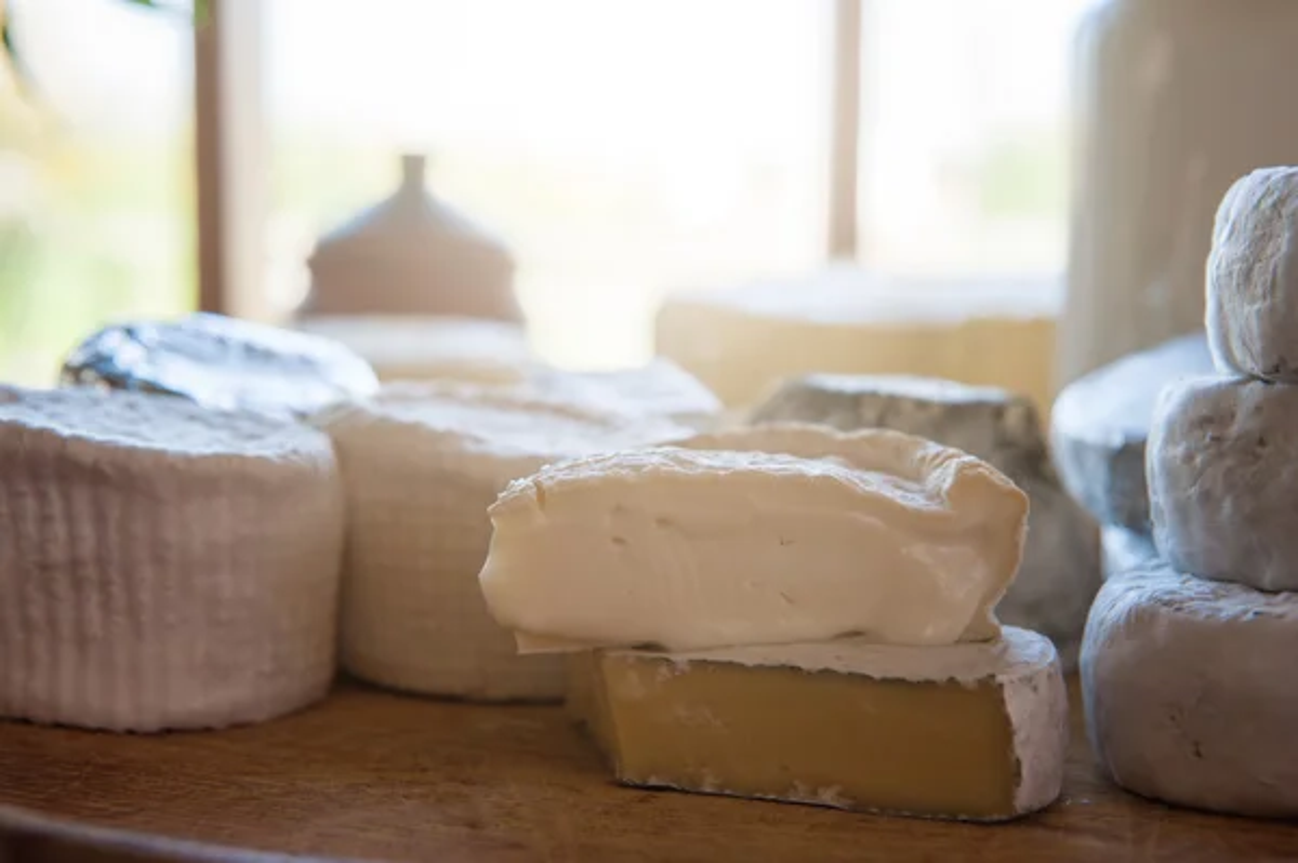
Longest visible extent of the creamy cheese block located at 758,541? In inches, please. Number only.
4.4
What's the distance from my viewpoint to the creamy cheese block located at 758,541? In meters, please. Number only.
0.490
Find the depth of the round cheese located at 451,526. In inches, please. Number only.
21.9
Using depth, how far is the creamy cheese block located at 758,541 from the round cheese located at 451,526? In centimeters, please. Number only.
9.5
